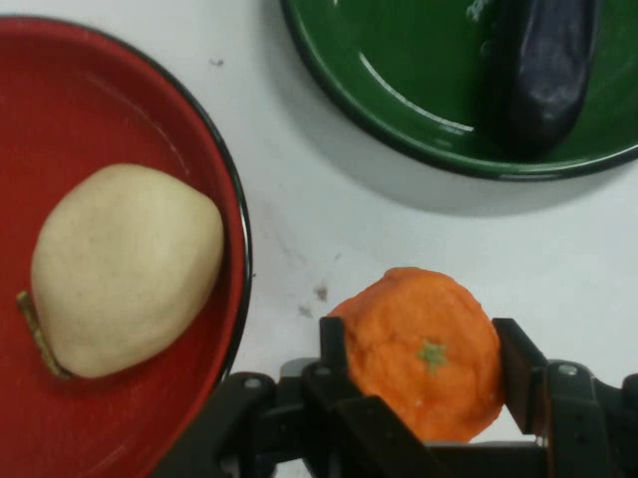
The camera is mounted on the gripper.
How far does the camera sit from the pale fruit @ (125,270)? Use a full sentence.
From the lens, the pale fruit @ (125,270) is about 22.6 cm away.
How far does the camera sit from the orange @ (424,365)? Use a full sentence.
From the lens, the orange @ (424,365) is about 15.9 cm away.
What's the actual width across the pale fruit @ (125,270)? Use a full sentence.
A gripper closing on the pale fruit @ (125,270) needs an opening of about 6.7 cm.
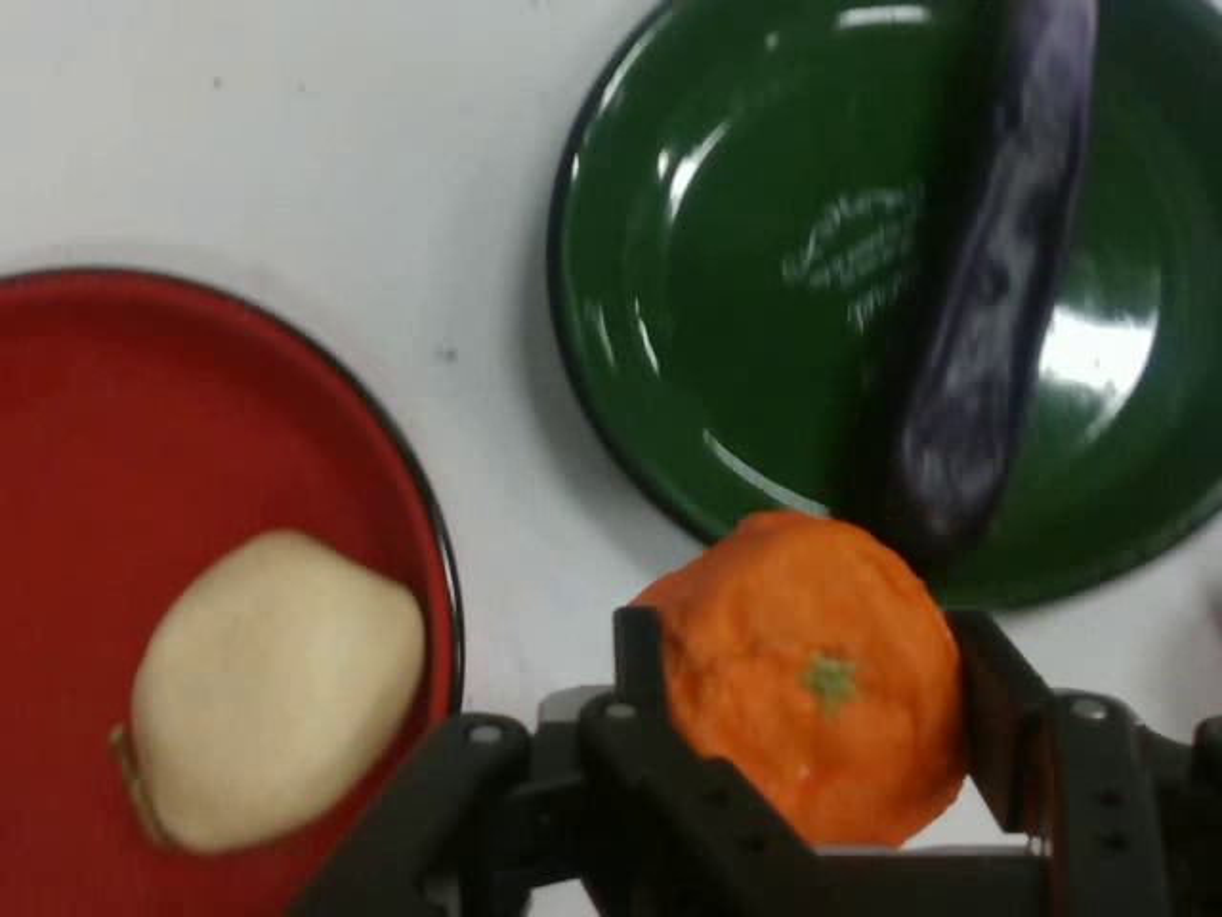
How far does the camera sit from the green plate @ (764,287)? Use a full sentence.
From the lens, the green plate @ (764,287) is about 36.4 cm away.
How far does the camera sit from the red plate @ (117,478)? Use a full sentence.
From the lens, the red plate @ (117,478) is about 37.1 cm away.
What's the actual width across the pale yellow potato @ (268,688)? Use a full sentence.
A gripper closing on the pale yellow potato @ (268,688) needs an opening of about 6.7 cm.
